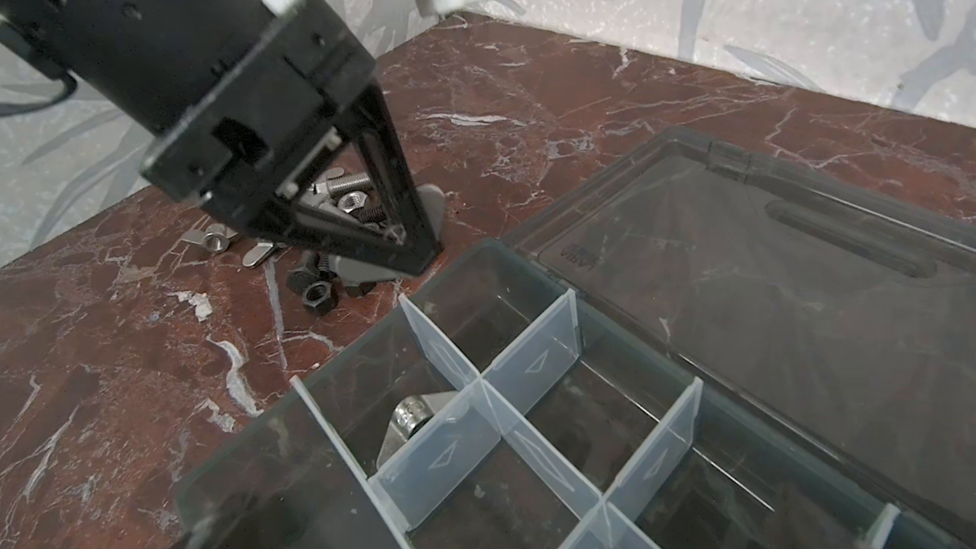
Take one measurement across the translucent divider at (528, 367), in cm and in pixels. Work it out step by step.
Real size: about 5.4 cm
Edge pixels: (502, 394), (576, 319)
Size in pixels = sqrt((576 - 502)^2 + (394 - 319)^2) = 105 px
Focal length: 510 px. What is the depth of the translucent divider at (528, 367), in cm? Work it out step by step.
Distance from the camera = focal length * real size / size in pixels = 510 * 5.4 / 105 = 26.2 cm
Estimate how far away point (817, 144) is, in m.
0.40
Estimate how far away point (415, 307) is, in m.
0.27
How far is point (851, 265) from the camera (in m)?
0.31
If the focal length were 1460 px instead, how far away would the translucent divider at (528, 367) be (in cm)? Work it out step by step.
Distance from the camera = focal length * real size / size in pixels = 1460 * 5.4 / 105 = 75.1 cm
